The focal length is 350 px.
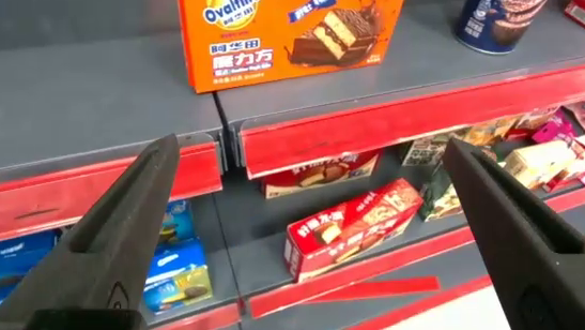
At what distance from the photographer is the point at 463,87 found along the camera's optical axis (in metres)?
0.281

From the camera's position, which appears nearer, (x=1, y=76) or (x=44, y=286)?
(x=44, y=286)

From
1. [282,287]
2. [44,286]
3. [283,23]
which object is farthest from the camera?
[282,287]

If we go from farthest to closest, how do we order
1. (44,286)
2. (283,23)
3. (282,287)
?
1. (282,287)
2. (283,23)
3. (44,286)

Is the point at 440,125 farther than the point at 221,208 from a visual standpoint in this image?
No

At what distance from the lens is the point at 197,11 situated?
0.199 m

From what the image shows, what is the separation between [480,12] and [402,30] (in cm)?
6.4

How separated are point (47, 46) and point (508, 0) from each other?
1.206ft

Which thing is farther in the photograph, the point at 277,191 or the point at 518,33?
the point at 277,191

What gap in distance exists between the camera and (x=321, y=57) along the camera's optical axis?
258mm

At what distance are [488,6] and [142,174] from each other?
0.308m

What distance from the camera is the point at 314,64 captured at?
26.1 cm

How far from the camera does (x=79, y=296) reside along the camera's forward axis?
6.4 centimetres

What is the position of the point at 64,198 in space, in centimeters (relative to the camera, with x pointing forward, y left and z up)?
(21.1, 13.9, -2.1)

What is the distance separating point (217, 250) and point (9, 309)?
0.516m

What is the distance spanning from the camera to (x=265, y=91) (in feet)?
0.828

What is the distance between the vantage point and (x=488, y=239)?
0.098m

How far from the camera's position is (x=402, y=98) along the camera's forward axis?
0.264m

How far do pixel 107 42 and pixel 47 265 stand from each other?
0.259 metres

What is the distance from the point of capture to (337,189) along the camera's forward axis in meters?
0.645

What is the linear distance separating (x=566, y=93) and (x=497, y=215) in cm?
31.2

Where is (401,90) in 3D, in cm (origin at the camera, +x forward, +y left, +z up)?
(26.8, -8.4, 5.7)

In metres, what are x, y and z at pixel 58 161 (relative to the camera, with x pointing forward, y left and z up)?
(0.206, 0.140, 0.002)
